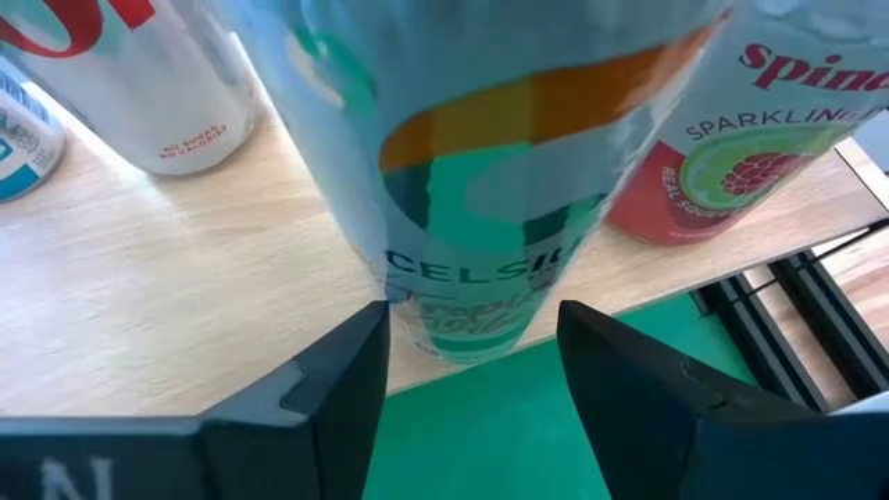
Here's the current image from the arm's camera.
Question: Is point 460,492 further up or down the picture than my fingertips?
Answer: Down.

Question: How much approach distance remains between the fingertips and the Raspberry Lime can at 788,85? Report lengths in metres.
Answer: 0.006 m.

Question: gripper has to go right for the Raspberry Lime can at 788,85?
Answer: Yep.

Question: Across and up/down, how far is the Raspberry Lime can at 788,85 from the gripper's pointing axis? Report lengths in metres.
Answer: Right by 0.063 m and up by 0.055 m.

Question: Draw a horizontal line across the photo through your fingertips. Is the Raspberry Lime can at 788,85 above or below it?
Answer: Above.

